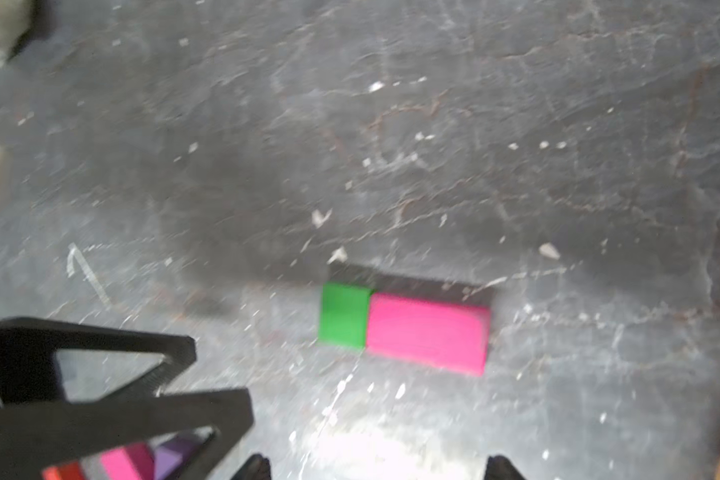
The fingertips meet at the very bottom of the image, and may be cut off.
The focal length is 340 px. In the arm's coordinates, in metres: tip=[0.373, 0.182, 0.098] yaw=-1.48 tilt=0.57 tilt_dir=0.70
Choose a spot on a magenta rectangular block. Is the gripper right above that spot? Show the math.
Magenta rectangular block: pixel (437, 334)
Spot straight below the gripper: (445, 380)
Gap right in the picture ≈ -0.001 m
Gap up in the picture ≈ 0.025 m
Picture right, in the arm's axes = (cos(yaw), sin(yaw)) = (cos(-1.48), sin(-1.48)) = (0.091, -0.996)
Picture up, in the arm's axes = (-sin(yaw), cos(yaw)) = (0.996, 0.091)
Move = gap right · picture right + gap up · picture up = -0.001 · (0.091, -0.996) + 0.025 · (0.996, 0.091) = (0.025, 0.003) m
New position = tip + move = (0.373, 0.182) + (0.025, 0.003) = (0.398, 0.185) m
Length of the move = √(0.025² + 0.003²) = 0.025 m
Lined up (within 0.02 m)? 0.025 ≥ 0.02, so no
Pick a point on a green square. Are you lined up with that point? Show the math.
Green square: pixel (344, 319)
Spot straight below the gripper: (445, 380)
Gap right in the picture ≈ -0.052 m
Gap up in the picture ≈ 0.029 m
Picture right, in the arm's axes = (cos(yaw), sin(yaw)) = (cos(-1.48), sin(-1.48)) = (0.091, -0.996)
Picture up, in the arm's axes = (-sin(yaw), cos(yaw)) = (0.996, 0.091)
Move = gap right · picture right + gap up · picture up = -0.052 · (0.091, -0.996) + 0.029 · (0.996, 0.091) = (0.024, 0.054) m
New position = tip + move = (0.373, 0.182) + (0.024, 0.054) = (0.397, 0.236) m
Length of the move = √(0.024² + 0.054²) = 0.059 m
Lined up (within 0.02 m)? 0.059 ≥ 0.02, so no
